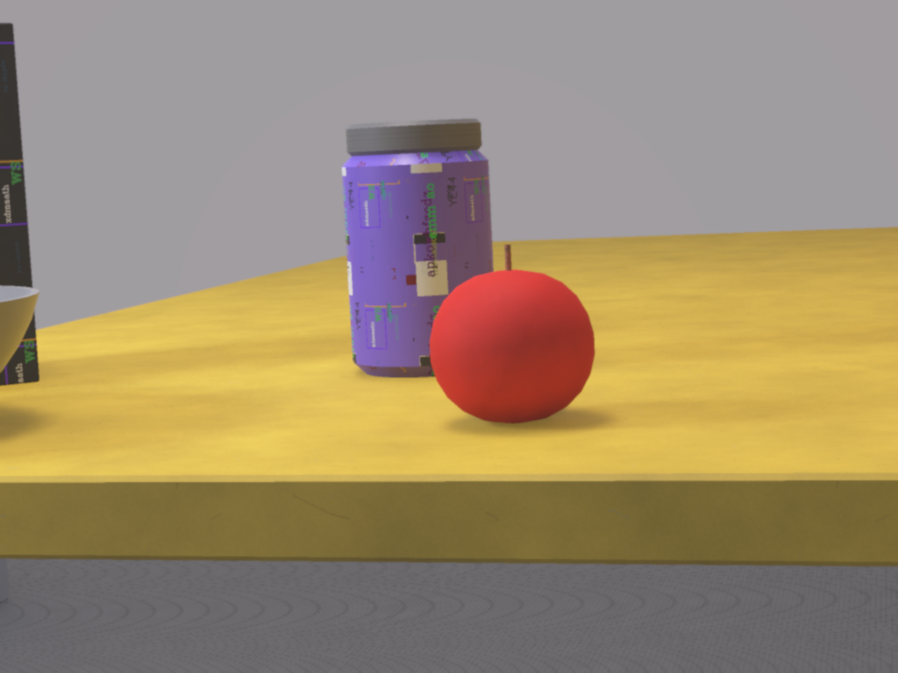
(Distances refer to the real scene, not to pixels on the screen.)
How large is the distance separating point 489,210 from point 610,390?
0.132m

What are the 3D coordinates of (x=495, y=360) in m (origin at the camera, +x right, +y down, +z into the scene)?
(0.017, 0.009, 0.657)

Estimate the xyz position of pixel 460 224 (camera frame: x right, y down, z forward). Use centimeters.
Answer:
(0.6, -5.3, 83.1)

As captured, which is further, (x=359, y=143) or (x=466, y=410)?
(x=359, y=143)

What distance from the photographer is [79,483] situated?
0.617 meters

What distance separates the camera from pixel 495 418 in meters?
0.675

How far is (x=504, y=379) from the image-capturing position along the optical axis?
65.8cm

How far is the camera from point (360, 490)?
0.592 meters

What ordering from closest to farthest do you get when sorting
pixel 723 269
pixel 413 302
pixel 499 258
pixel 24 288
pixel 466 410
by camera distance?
pixel 466 410, pixel 24 288, pixel 413 302, pixel 723 269, pixel 499 258

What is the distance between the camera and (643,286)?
129.3 centimetres

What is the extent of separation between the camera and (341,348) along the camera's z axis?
38.59 inches

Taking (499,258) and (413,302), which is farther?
(499,258)

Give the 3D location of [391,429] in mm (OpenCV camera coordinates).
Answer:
(-22, 36, 686)

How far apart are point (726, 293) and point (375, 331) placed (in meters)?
0.422

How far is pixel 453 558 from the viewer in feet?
1.928

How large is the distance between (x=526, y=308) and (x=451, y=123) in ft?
0.632

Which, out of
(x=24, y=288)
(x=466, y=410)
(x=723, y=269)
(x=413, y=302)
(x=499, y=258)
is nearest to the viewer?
(x=466, y=410)

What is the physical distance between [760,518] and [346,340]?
48.8 centimetres

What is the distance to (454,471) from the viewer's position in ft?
1.936

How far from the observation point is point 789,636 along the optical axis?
3.338m

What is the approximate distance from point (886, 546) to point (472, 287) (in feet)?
0.636

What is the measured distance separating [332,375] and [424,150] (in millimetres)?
121

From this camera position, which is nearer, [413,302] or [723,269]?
[413,302]
